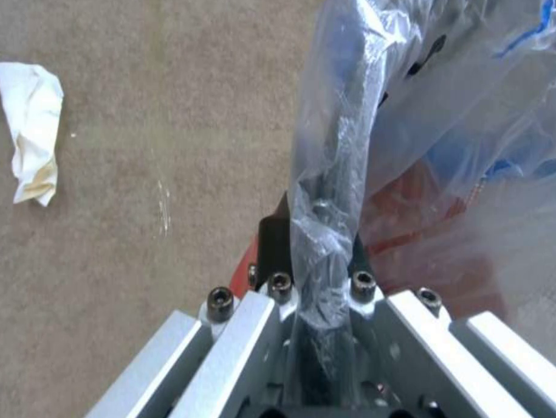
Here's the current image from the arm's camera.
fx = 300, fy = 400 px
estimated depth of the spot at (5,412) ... 346 millimetres
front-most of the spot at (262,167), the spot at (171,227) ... The spot at (171,227)
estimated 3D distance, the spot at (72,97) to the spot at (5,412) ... 403 millimetres
